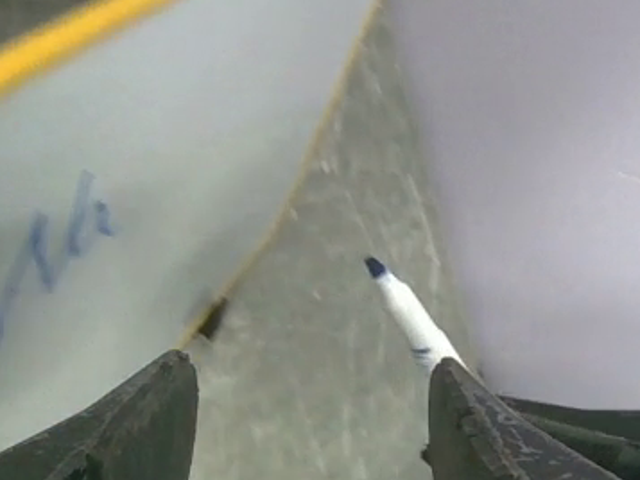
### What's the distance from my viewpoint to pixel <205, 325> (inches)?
19.8

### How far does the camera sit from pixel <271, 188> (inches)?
18.7

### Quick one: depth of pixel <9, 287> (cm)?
19.9

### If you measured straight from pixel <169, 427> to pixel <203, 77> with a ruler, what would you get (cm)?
15.4

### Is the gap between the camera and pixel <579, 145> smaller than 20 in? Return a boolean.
False

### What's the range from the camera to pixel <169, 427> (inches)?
4.7

